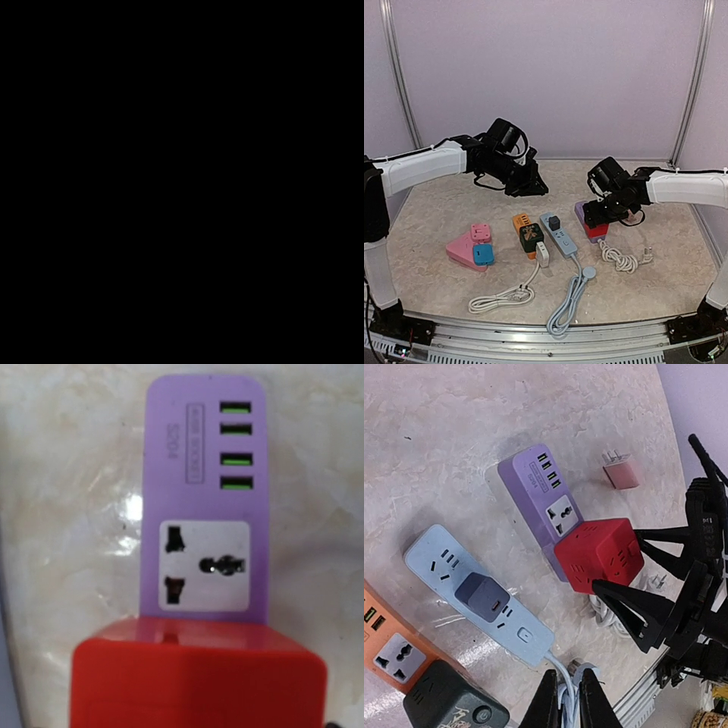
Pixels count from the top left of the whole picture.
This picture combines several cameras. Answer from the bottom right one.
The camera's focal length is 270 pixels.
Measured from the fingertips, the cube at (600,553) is 14.6 cm away.
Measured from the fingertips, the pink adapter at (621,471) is 31.0 cm away.
